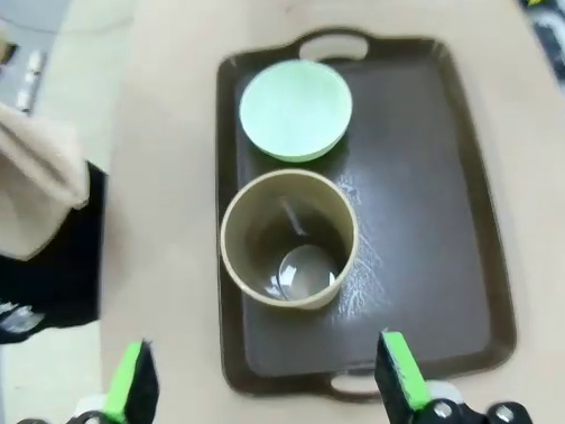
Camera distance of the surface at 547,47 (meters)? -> 0.618
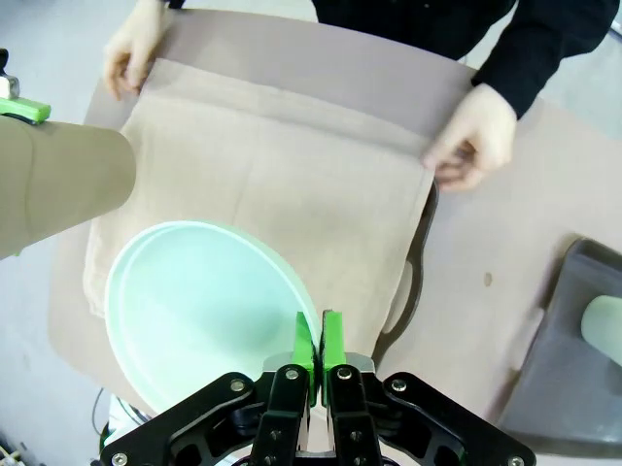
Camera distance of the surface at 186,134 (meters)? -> 0.408
